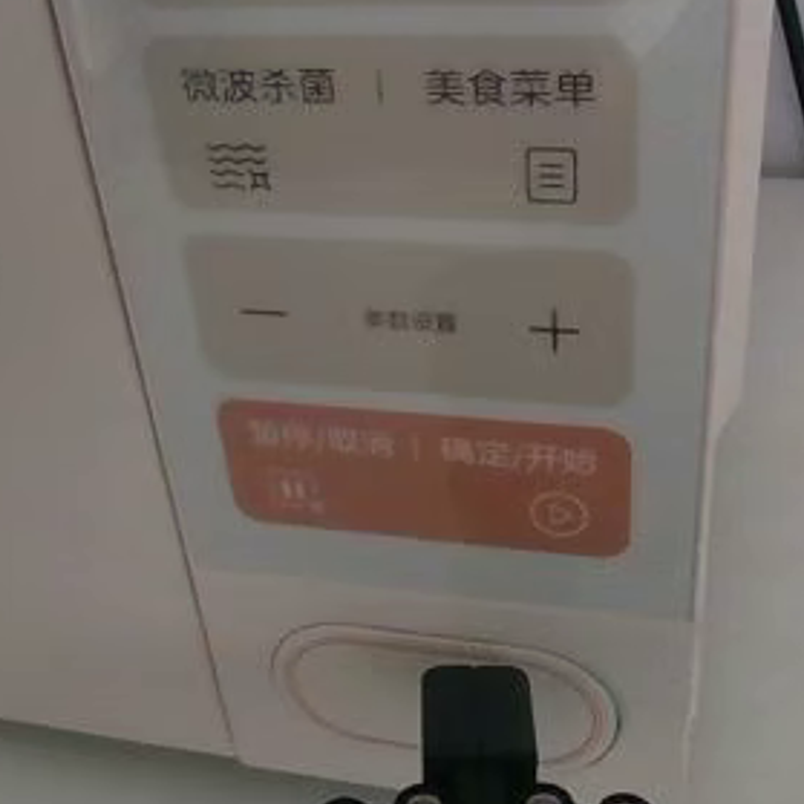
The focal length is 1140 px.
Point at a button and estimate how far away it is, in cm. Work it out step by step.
Location: (376, 315)
Endpoints: (193, 303), (633, 330)
Size in the image = √((633 − 193)² + (330 − 303)²) = 441 px
Real size ≈ 5.7 cm
Depth = focal length × real size / size in the image = 1140 × 5.7 / 441 = 14.7 cm
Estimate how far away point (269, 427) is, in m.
0.16
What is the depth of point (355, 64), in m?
0.13
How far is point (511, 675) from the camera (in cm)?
15.8
